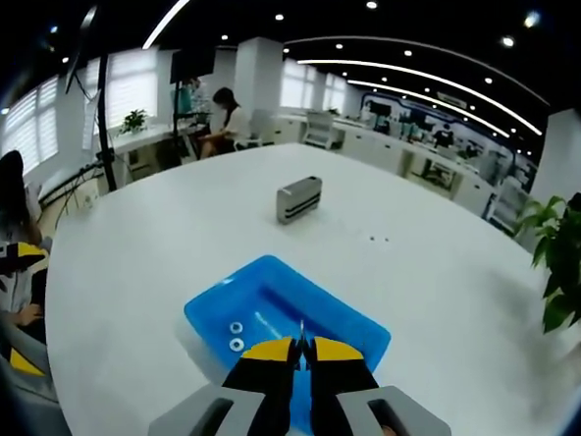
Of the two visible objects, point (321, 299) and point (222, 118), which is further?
point (222, 118)

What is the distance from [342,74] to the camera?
5281mm

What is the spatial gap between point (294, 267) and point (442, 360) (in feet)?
0.833

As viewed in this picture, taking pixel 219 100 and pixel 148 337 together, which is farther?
pixel 219 100

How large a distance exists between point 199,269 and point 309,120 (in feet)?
9.507

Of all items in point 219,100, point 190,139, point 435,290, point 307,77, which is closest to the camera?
point 435,290

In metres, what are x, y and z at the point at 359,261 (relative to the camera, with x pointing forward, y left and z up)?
(0.324, -0.114, -0.071)

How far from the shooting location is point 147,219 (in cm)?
37.4

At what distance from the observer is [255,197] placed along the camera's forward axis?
48.5 centimetres

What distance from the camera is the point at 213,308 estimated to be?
0.196 meters

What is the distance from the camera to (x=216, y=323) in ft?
0.659

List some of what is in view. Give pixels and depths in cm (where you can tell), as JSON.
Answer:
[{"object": "potted plant", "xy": [573, 271]}, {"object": "container", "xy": [226, 286], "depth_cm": 20.3}]

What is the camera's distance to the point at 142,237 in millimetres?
323

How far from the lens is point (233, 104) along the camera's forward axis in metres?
1.847

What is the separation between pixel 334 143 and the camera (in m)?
2.794

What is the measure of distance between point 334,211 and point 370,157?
2.232 m

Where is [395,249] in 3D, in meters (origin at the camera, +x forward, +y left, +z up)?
(0.359, -0.199, -0.058)

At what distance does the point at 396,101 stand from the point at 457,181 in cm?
410.9
